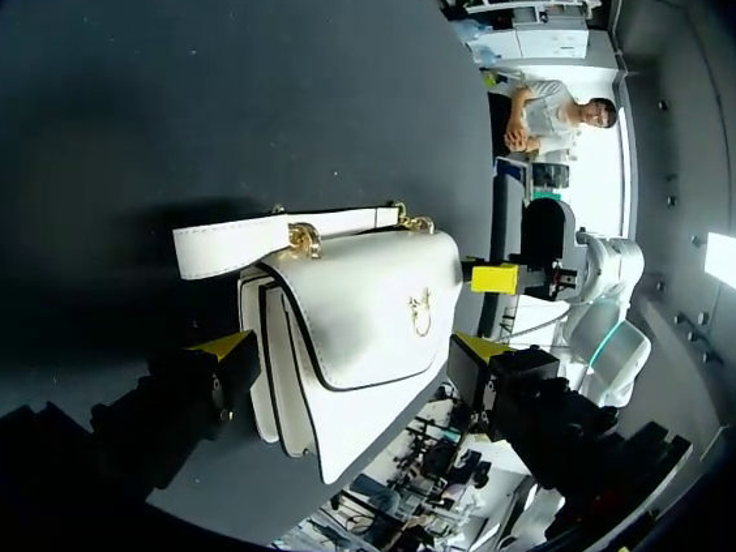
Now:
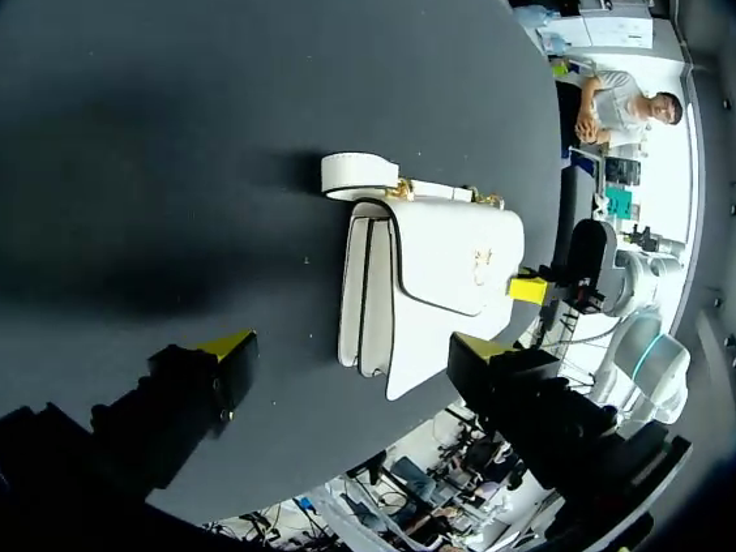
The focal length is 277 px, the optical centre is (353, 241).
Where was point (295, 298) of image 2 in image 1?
hidden
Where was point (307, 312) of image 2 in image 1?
hidden
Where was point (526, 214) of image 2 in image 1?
[459, 225]
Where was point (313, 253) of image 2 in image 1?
[199, 319]
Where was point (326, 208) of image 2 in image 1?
hidden
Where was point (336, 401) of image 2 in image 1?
[267, 469]
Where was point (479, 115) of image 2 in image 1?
[407, 124]
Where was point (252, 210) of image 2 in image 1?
[111, 270]
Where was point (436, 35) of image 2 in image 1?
[361, 31]
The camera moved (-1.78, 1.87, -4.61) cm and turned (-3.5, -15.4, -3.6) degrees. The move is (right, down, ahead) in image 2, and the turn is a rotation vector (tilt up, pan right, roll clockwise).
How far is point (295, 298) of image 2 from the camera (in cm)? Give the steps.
In image 1: hidden, so can't triangulate
Depth by eye ~ 18.0 cm
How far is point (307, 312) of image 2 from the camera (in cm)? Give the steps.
In image 1: hidden, so can't triangulate
Depth by eye ~ 18.7 cm
